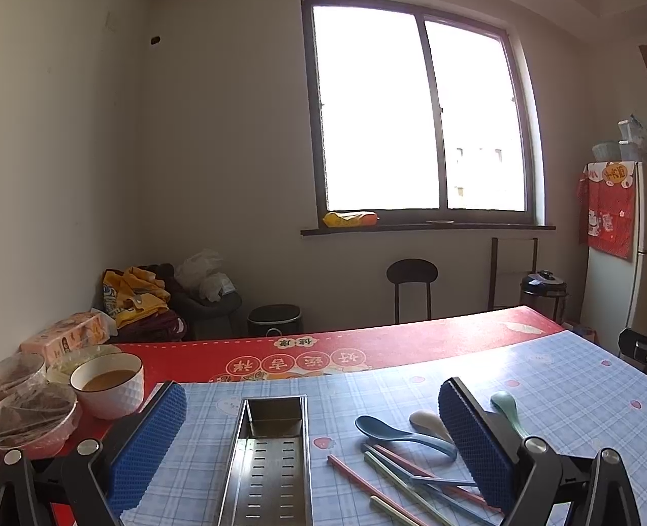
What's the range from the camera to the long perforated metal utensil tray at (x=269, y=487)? 0.29 m.
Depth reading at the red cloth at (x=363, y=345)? 0.67 m.
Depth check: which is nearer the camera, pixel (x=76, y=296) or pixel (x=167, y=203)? Pixel (x=76, y=296).
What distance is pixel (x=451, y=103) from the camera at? 1.54 m.
